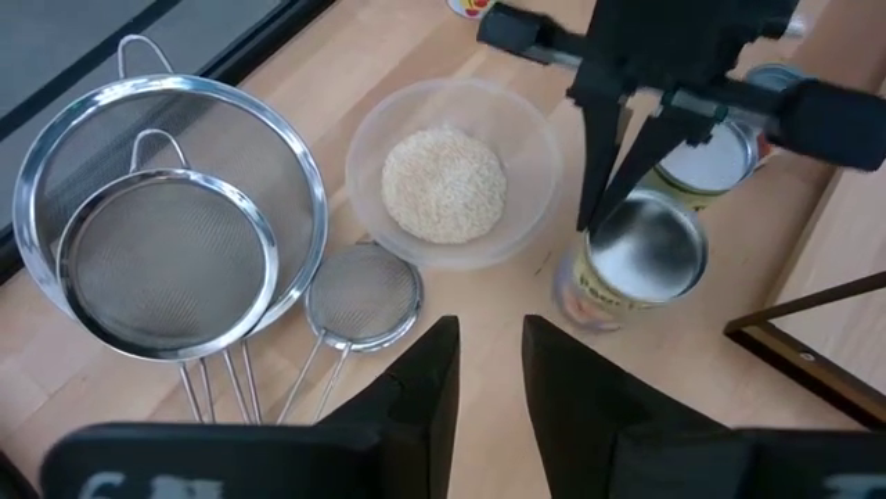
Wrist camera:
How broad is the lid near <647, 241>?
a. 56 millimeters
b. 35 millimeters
a
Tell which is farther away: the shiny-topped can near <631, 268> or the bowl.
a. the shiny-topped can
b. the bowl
b
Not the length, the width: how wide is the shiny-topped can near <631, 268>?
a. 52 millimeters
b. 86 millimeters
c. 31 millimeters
a
